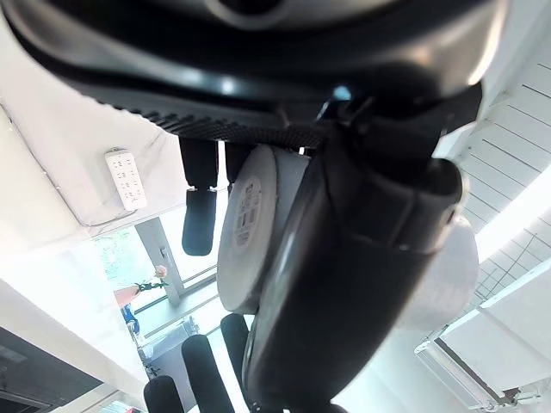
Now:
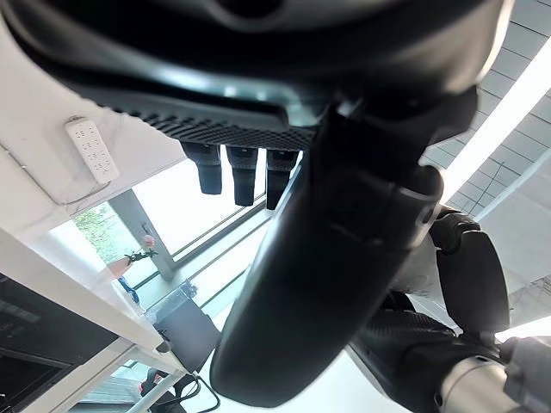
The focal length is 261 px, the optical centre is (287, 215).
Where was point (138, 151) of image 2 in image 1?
[169, 184]
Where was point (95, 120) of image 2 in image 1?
[135, 153]
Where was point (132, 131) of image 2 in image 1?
[166, 165]
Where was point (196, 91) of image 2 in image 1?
on the gripper
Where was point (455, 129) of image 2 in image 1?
on the gripper
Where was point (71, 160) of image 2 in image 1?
[104, 186]
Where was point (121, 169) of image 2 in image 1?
[150, 199]
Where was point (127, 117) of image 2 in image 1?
[165, 152]
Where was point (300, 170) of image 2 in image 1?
on the gripper
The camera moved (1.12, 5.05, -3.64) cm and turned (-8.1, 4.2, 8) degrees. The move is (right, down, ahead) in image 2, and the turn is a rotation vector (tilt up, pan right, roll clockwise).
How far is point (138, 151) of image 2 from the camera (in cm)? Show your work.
Match in image 1: (169, 184)
Lens distortion: small
With the camera's turn undone = (169, 184) rotated by (8.1, -4.2, -8) degrees = (136, 163)
Shift in y = 163 - 151 = 12 px
Pixels from centre = 163 - 215 = -52 px
Depth = (focal length * move down - pixels from centre * move ahead) / shift = (261 * 5.05 - (-52) * (-3.64)) / 12 = (1318.05 - 189.28) / 12 = 1128.77 / 12 = 94.1 cm
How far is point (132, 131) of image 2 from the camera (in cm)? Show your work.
Match in image 1: (166, 165)
Lens distortion: small
With the camera's turn undone = (166, 165) rotated by (8.1, -4.2, -8) degrees = (128, 143)
Shift in y = 143 - 131 = 12 px
Pixels from centre = 143 - 215 = -72 px
Depth = (focal length * move down - pixels from centre * move ahead) / shift = (261 * 5.05 - (-72) * (-3.64)) / 12 = (1318.05 - 262.08) / 12 = 1055.97 / 12 = 88.0 cm
